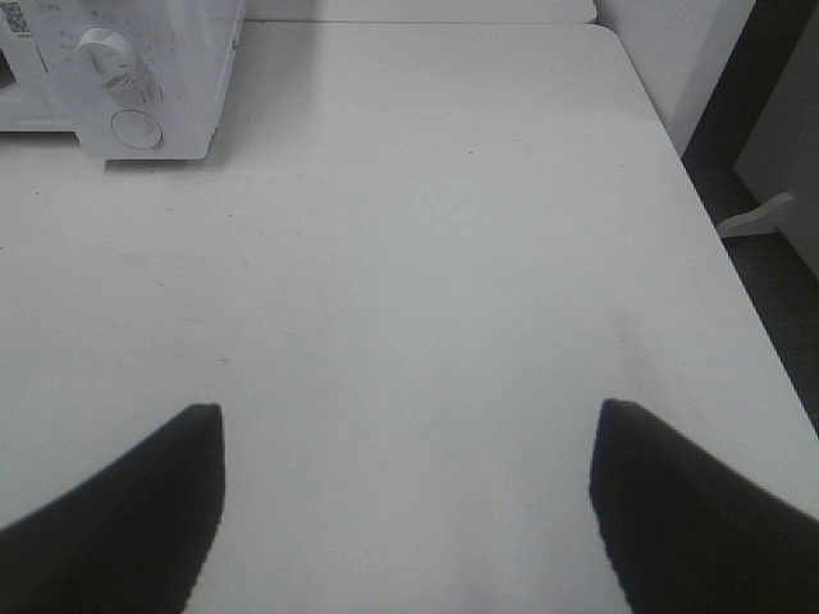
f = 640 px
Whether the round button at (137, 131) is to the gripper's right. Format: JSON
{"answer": false}
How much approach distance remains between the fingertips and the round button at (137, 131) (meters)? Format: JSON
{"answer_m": 0.397}
